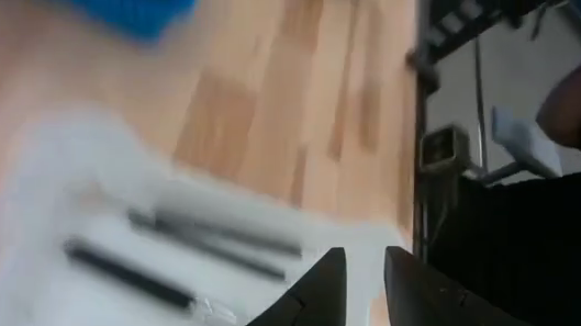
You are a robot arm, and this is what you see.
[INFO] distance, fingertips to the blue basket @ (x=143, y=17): 20.7 cm.
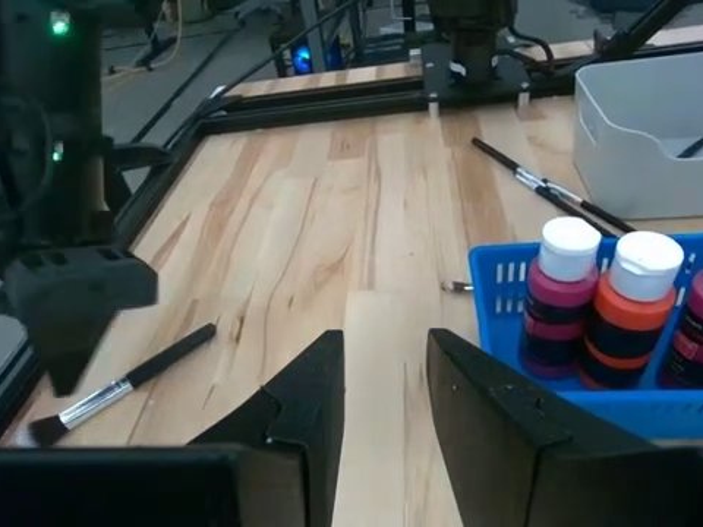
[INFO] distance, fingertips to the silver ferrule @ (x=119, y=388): 28.4 cm.
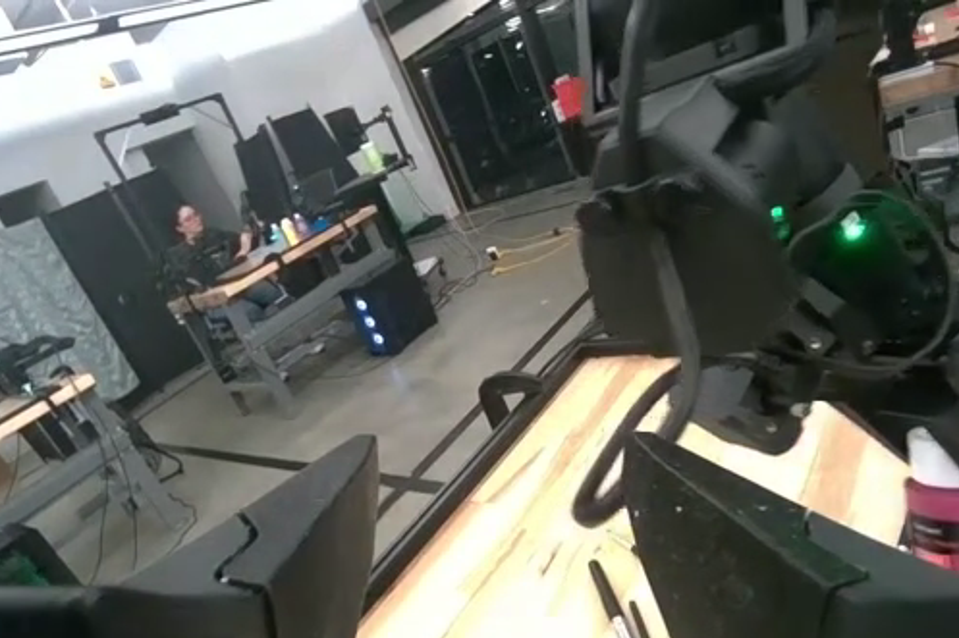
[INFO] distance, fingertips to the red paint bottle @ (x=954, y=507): 26.3 cm.
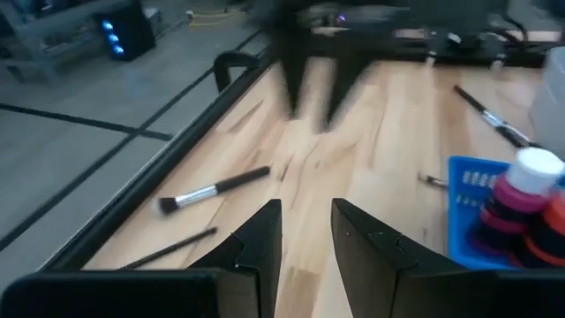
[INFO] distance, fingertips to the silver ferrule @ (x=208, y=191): 24.9 cm.
